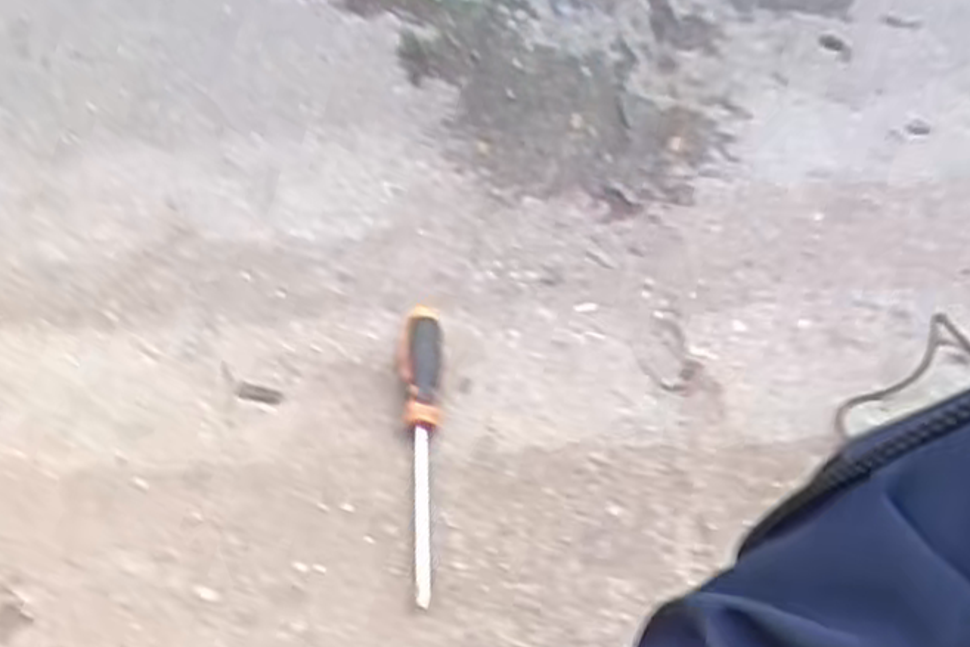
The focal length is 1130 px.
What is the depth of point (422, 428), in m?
0.841
